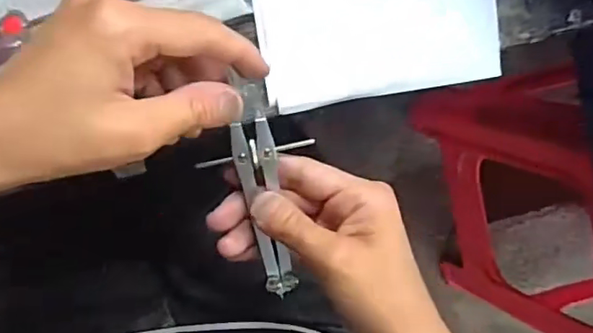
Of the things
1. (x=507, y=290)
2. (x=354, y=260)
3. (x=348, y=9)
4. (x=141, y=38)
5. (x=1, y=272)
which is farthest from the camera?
(x=507, y=290)

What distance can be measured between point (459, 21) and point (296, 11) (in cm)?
9.2

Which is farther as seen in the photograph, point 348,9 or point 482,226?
point 482,226

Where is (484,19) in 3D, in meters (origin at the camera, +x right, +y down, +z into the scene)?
(0.106, -0.083, 0.321)

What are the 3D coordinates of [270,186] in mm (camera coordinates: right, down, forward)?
(-14, 10, 288)

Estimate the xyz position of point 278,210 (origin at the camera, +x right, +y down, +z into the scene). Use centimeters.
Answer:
(-1.0, 2.3, 28.2)

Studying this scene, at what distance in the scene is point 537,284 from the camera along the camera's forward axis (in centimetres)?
101.5

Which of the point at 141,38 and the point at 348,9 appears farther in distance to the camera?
the point at 348,9

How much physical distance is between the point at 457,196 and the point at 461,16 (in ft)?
1.86

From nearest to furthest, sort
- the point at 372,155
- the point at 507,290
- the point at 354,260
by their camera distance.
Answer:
the point at 354,260 → the point at 507,290 → the point at 372,155

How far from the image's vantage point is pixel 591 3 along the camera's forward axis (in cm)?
32.2

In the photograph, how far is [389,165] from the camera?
939 mm

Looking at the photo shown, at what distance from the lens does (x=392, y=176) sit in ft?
3.09

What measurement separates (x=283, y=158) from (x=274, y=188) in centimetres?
1.6

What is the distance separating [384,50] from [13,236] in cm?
33.0

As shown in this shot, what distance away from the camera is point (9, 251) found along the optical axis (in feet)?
1.42

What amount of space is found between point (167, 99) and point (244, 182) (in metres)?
0.07

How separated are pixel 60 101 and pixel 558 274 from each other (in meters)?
0.98

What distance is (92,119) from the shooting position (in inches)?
8.12

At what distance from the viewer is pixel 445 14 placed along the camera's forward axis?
320 mm

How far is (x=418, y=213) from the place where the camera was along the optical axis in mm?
960

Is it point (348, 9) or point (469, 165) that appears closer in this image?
point (348, 9)

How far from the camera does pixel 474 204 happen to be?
81.8 cm
